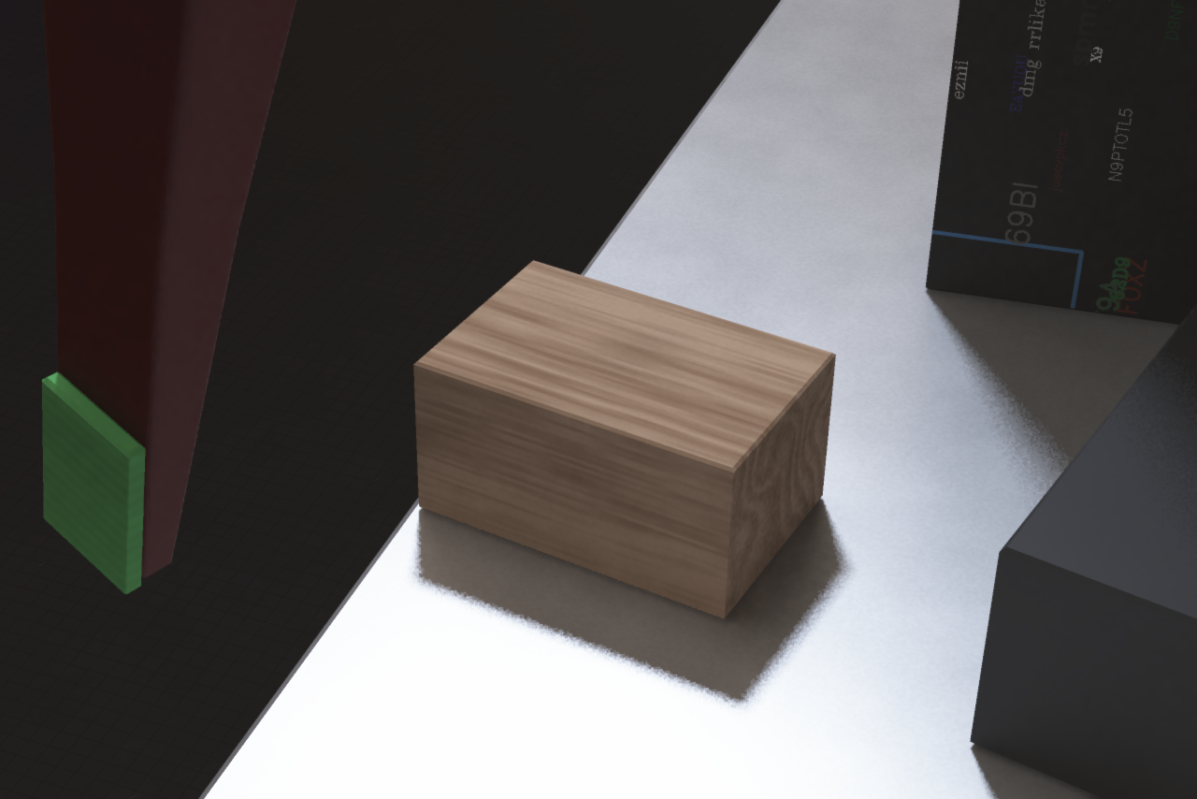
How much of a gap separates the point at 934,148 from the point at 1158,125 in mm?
90

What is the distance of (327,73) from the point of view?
2.252m

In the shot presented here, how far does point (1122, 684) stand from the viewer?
323mm

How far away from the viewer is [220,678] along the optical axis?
58.83 inches

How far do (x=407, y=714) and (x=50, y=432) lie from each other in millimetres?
133

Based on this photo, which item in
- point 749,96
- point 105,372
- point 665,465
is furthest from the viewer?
point 749,96

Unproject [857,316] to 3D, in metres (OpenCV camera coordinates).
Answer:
(0.053, -0.017, 0.449)

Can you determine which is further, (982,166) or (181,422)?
(982,166)

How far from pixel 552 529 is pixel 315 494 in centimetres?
130.4

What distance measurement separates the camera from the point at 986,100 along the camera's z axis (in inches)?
16.96

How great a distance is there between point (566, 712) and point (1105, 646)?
8.6 centimetres

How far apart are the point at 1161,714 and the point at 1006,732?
0.090 feet

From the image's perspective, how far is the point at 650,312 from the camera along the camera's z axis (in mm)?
390

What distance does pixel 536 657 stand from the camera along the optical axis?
1.186ft

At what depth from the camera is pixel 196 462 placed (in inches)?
66.81

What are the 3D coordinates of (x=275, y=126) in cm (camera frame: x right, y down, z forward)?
(-31.8, -26.8, 215.4)

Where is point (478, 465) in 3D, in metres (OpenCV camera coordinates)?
(-0.021, 0.011, 0.380)

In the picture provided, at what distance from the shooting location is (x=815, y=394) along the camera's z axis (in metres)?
0.377

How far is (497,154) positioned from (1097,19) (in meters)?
1.717

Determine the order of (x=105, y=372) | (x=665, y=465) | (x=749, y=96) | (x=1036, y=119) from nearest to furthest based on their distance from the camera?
(x=105, y=372) < (x=665, y=465) < (x=1036, y=119) < (x=749, y=96)

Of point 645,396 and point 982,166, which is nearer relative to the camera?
point 645,396

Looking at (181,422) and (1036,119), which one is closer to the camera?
(181,422)

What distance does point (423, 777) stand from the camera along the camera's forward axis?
338 millimetres
